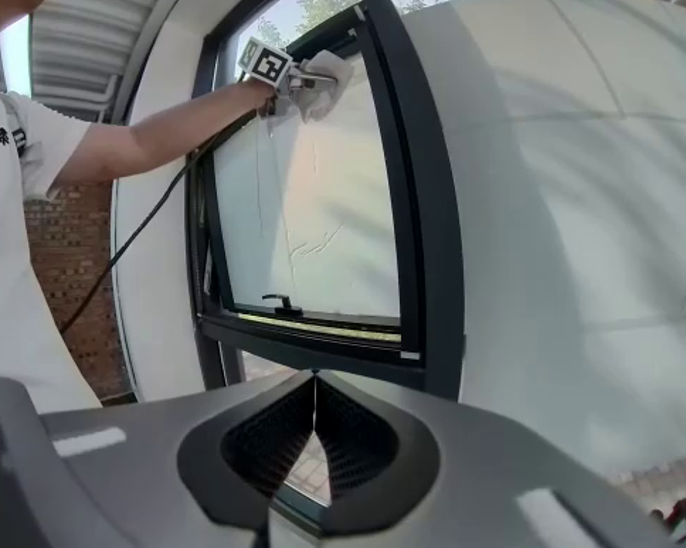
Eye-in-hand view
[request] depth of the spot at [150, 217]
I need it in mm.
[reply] 633
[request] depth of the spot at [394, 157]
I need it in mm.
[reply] 342
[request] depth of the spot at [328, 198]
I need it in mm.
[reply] 578
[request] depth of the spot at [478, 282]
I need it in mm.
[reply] 392
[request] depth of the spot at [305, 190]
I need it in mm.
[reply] 608
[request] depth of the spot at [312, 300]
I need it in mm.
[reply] 662
